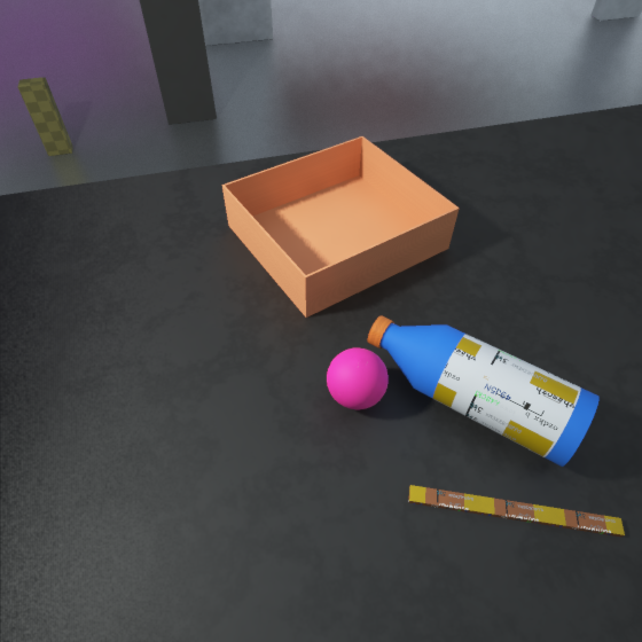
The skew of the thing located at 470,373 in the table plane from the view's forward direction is 57 degrees.
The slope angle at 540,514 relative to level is 0 degrees.
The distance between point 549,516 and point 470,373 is 130 millimetres.
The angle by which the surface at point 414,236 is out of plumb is 0 degrees.
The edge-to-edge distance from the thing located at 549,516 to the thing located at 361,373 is 75 millimetres.
